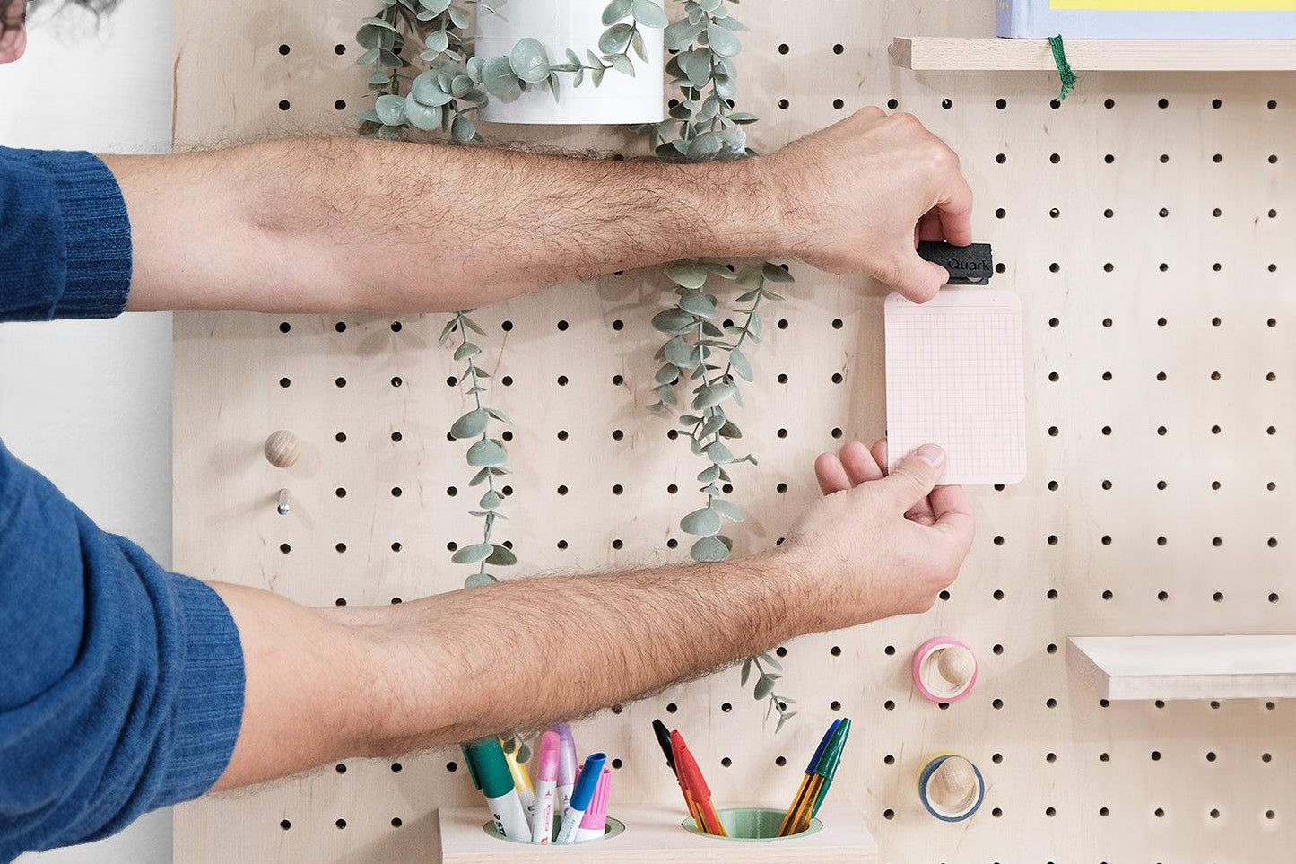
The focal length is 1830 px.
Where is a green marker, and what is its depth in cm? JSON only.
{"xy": [830, 763], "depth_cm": 100.8}
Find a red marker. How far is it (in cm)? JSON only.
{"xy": [695, 784], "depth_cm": 100.4}
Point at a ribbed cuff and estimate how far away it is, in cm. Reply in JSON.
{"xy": [203, 694], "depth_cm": 79.9}
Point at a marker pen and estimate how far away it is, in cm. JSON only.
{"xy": [546, 789], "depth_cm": 99.2}
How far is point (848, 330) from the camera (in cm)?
104.6
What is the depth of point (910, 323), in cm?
103.1
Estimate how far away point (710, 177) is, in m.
0.97
